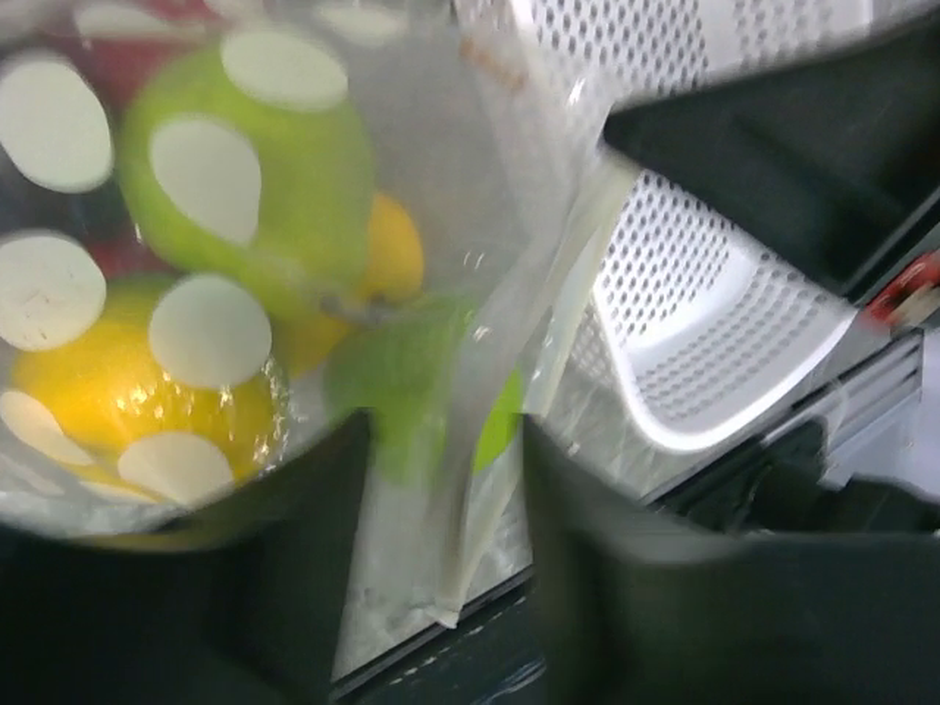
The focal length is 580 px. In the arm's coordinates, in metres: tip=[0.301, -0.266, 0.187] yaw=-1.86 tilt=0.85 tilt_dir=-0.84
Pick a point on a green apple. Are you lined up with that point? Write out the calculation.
Green apple: pixel (207, 182)
Spot straight below the gripper: (289, 336)
Offset right in the picture ≈ -0.049 m
Offset up in the picture ≈ 0.060 m
Picture right, in the arm's axes = (cos(yaw), sin(yaw)) = (cos(-1.86), sin(-1.86)) = (-0.285, -0.958)
Picture up, in the arm's axes = (-sin(yaw), cos(yaw)) = (0.958, -0.285)
Move = offset right * picture right + offset up * picture up = -0.049 * (-0.285, -0.958) + 0.060 * (0.958, -0.285) = (0.071, 0.030) m
New position = tip + move = (0.301, -0.266) + (0.071, 0.030) = (0.372, -0.236) m
Distance to move = sqrt(0.071^2 + 0.030^2) = 0.077 m
Lined up (within 0.02 m)? 0.077 >= 0.02, so no
